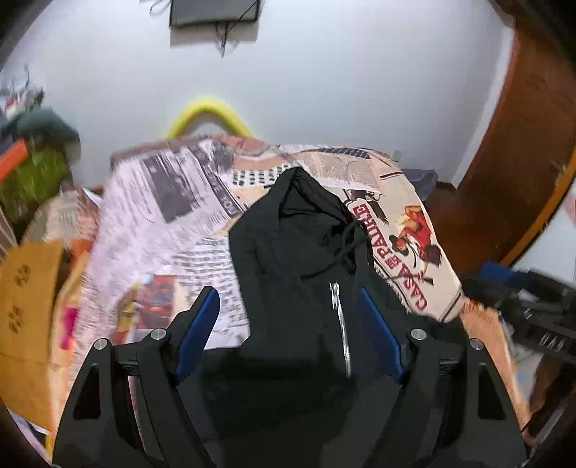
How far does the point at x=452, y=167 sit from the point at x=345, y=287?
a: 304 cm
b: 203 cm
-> b
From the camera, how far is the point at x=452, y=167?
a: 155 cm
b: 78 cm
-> a
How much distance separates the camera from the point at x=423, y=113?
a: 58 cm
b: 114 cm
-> b
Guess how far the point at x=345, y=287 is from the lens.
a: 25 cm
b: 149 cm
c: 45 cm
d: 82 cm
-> a
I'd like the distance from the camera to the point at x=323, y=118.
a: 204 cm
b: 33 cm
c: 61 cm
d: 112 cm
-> d
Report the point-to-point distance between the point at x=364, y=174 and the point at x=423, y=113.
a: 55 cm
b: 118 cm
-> b
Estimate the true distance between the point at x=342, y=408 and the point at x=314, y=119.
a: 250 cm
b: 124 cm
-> b
